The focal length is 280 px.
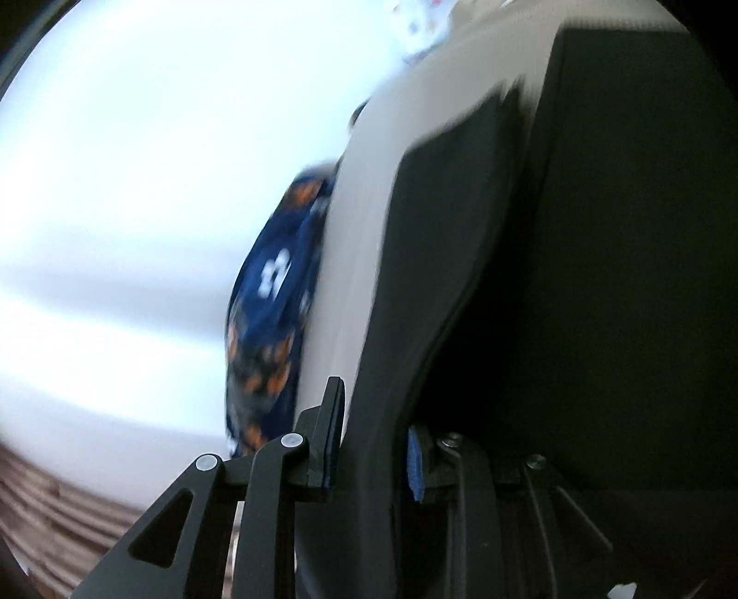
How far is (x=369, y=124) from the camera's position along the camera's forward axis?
0.326m

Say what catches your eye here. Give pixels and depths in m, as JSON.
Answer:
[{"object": "black pants", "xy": [599, 277], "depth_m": 0.068}]

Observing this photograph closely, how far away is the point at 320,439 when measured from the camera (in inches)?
3.20

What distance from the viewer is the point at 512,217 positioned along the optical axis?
0.327 ft

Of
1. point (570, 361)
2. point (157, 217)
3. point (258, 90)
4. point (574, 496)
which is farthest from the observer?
point (157, 217)

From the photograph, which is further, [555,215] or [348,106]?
[348,106]

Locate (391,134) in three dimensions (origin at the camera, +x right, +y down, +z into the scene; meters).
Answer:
(0.025, -0.180, 0.246)

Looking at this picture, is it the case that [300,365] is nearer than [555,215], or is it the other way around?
[555,215]

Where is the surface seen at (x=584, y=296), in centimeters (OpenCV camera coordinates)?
(7.1, -0.5, 7.3)

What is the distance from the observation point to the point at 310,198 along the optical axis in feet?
1.606

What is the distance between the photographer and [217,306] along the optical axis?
23.03 inches

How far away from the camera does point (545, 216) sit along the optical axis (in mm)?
87

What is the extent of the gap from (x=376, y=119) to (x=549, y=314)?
328 millimetres

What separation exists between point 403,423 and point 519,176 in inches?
4.20

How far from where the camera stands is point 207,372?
64.8 cm

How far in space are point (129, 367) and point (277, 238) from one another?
1.892 ft

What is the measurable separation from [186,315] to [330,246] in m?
0.419

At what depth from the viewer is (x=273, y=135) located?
45.8 cm
